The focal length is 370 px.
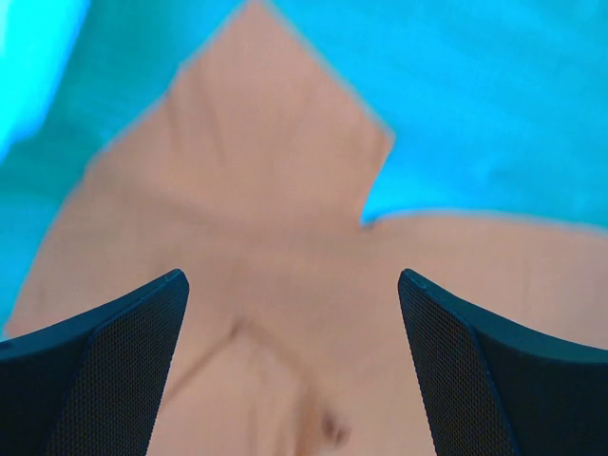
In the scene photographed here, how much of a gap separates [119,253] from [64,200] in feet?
0.171

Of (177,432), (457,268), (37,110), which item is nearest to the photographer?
(37,110)

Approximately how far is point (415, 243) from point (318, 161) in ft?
0.357

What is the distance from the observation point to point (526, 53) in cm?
32.5

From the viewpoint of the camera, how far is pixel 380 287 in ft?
1.031

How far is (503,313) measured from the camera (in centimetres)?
34.1

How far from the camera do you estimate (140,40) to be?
0.264m

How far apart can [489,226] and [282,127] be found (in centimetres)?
20.2

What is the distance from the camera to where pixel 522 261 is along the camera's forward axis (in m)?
0.341

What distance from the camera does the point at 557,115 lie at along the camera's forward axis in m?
0.336

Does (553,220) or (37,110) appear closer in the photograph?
(37,110)

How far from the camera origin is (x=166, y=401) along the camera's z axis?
28.7 centimetres

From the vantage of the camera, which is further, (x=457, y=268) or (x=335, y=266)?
(x=457, y=268)

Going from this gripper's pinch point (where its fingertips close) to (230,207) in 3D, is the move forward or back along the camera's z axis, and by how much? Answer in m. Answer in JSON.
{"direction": "forward", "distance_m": 0.136}

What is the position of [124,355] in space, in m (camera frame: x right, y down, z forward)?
(-0.049, 0.033, 0.100)

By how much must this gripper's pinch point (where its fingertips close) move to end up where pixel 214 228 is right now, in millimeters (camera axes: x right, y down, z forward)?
(-64, -22, 135)

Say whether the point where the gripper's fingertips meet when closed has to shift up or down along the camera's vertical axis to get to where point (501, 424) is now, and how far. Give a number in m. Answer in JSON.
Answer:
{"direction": "down", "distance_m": 0.019}

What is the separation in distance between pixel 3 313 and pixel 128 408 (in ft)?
0.749

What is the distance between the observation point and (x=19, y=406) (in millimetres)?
64

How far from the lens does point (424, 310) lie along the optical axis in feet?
0.390

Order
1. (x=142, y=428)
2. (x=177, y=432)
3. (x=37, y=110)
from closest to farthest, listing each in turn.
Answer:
(x=142, y=428)
(x=37, y=110)
(x=177, y=432)

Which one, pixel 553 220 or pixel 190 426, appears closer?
pixel 190 426

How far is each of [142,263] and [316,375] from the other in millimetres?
165

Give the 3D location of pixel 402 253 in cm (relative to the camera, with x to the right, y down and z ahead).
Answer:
(8.1, 1.7, 31.6)

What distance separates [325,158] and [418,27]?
0.135m

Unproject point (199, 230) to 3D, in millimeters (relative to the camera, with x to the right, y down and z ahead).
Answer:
(-81, -2, 282)

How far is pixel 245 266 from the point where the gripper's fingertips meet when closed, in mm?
148
